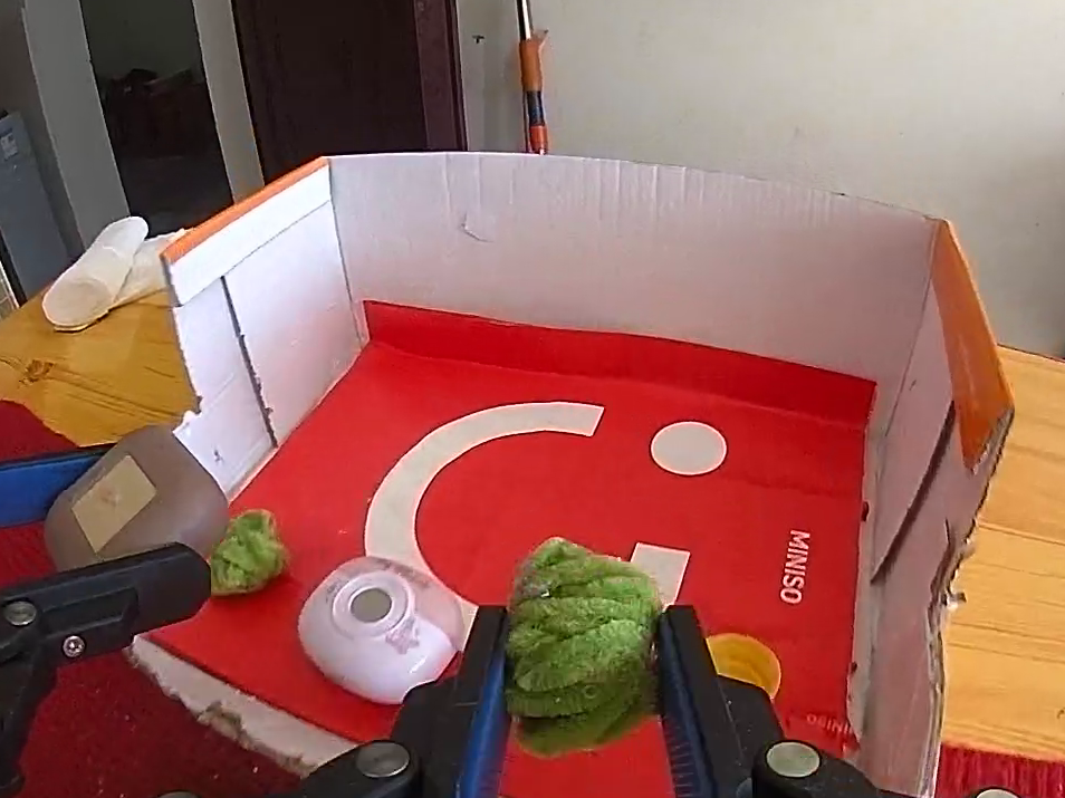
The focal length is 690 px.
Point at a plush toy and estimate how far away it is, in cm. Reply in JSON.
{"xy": [583, 608], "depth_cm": 10.8}
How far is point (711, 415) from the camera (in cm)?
30.9
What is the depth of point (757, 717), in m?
0.091
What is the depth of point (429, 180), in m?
0.295
